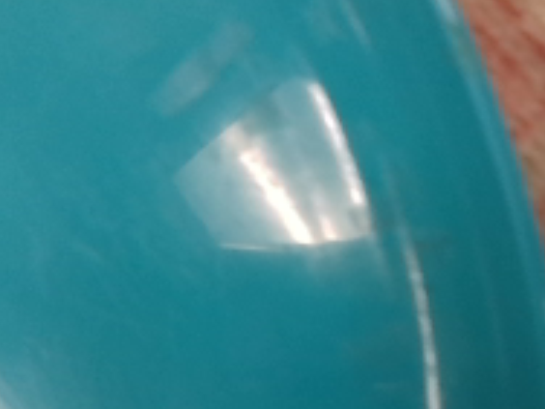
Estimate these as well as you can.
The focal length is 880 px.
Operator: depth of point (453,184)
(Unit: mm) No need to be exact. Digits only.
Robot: 73
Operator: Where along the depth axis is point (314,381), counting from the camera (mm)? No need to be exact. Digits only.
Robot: 80
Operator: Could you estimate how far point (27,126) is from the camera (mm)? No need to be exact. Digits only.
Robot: 89
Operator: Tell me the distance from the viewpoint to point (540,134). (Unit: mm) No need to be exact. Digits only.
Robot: 75
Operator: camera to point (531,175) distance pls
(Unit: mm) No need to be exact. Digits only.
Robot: 76
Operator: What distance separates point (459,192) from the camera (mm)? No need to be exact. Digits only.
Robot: 73
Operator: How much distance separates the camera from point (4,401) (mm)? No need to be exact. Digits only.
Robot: 92
